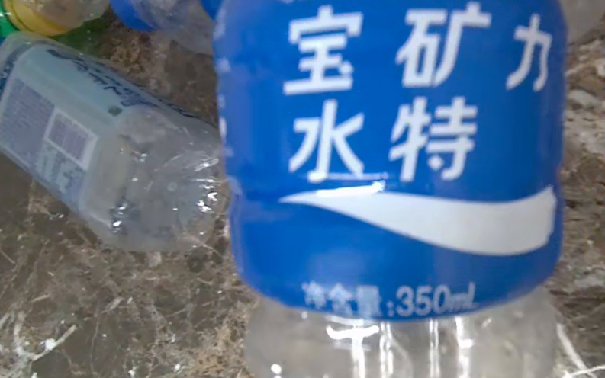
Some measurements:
Prompt: Is the surface at x=582, y=260 farther from the camera than the surface at x=309, y=155, or is it the other way around?
Response: It's the surface at x=582, y=260.

Prompt: Let me know the depth of the surface at x=265, y=107.
Response: It's roughly 0.072 meters from the lens.

Prompt: Tell which is farther away: the surface at x=165, y=20 or the surface at x=186, y=97.
Response: The surface at x=186, y=97 is more distant.

Prompt: Distance of the surface at x=35, y=236 from the lens?
Response: Looks like 0.349 meters.

Prompt: So how far away from us is the surface at x=527, y=230 in this picture?
Response: Roughly 0.070 meters from the viewpoint.

Prompt: What's the straight distance from the surface at x=35, y=236 over to the surface at x=527, y=230?
Response: 0.338 meters or so.

Prompt: Give the 3D distance separating the surface at x=265, y=107 and the surface at x=186, y=97.
Response: It comes to 0.228 meters.

Prompt: need distance the surface at x=165, y=20 to the surface at x=309, y=155
Response: roughly 0.198 meters

